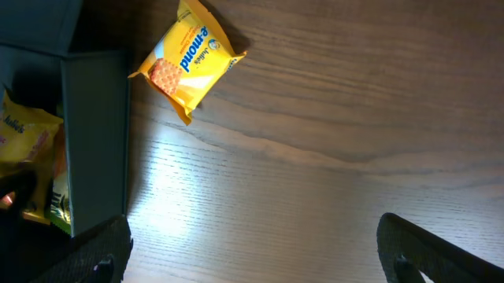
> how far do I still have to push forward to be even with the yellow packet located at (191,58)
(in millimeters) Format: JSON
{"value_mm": 124}
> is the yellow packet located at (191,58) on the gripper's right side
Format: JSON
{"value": false}
